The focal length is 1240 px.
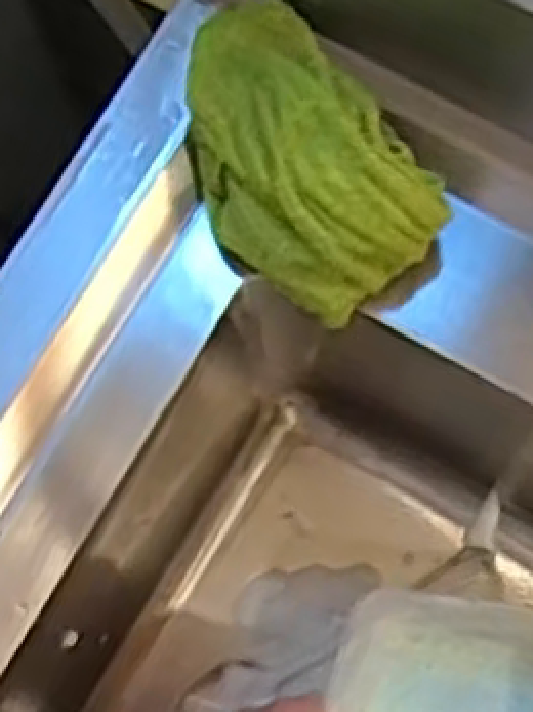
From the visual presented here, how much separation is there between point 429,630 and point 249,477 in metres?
0.121

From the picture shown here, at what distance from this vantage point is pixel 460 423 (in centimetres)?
62.8

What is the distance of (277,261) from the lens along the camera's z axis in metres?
0.446

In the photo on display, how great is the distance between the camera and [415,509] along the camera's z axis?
630 millimetres

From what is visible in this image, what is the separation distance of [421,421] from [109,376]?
229mm

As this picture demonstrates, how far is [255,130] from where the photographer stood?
441 mm

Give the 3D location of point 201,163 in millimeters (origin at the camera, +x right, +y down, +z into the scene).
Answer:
(-23, -70, 464)

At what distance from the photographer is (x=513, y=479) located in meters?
0.622

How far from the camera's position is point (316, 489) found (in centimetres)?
64.1

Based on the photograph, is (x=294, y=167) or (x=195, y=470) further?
(x=195, y=470)

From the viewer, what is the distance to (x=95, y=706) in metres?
0.601

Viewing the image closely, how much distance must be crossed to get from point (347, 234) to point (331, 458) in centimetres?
23.2

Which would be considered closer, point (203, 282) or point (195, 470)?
point (203, 282)

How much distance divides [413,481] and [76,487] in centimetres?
23.7

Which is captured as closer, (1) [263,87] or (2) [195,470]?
(1) [263,87]

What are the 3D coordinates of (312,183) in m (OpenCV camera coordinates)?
(0.016, -0.058, 0.430)

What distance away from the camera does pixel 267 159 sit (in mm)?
435

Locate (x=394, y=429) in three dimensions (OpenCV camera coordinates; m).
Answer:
(0.067, 0.039, 0.637)

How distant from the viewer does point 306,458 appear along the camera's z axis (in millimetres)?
640

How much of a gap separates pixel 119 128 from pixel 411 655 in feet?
0.950

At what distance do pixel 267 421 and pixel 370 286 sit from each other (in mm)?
204
